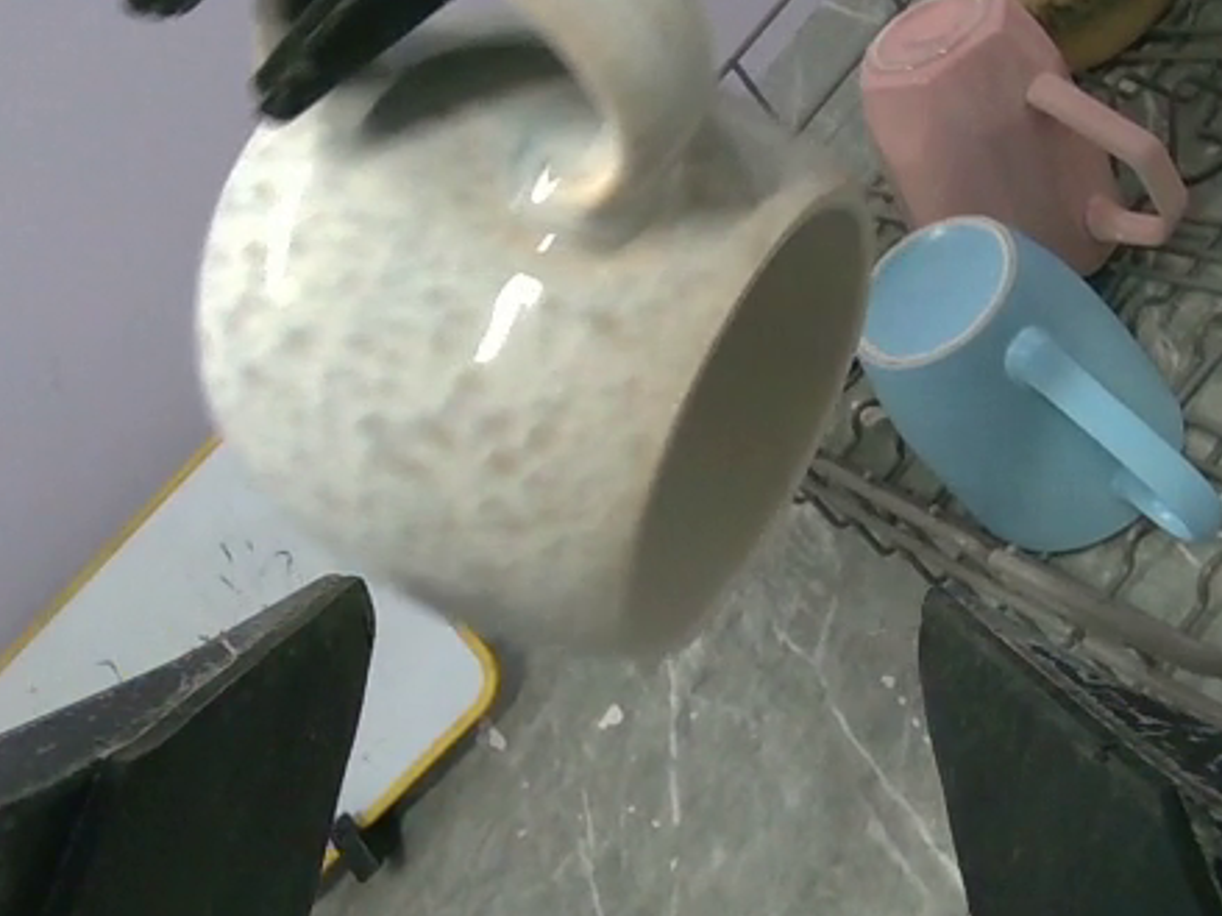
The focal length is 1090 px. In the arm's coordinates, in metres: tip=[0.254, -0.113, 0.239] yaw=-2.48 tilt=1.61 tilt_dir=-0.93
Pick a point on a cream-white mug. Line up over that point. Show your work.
Cream-white mug: pixel (519, 388)
Spot straight below the gripper: (663, 615)
Gap right in the picture ~ 0.003 m
Gap up in the picture ~ 0.013 m
Picture right, in the arm's axes = (cos(yaw), sin(yaw)) = (cos(-2.48), sin(-2.48)) = (-0.789, -0.614)
Picture up, in the arm's axes = (-sin(yaw), cos(yaw)) = (0.614, -0.789)
Move = gap right * picture right + gap up * picture up = 0.003 * (-0.789, -0.614) + 0.013 * (0.614, -0.789) = (0.006, -0.012) m
Goal = tip + move = (0.254, -0.113) + (0.006, -0.012) = (0.260, -0.125) m
Distance to move = sqrt(0.006**2 + (-0.012)**2) = 0.013 m
Already lined up (within 0.02 m)? 0.013 < 0.02, so yes
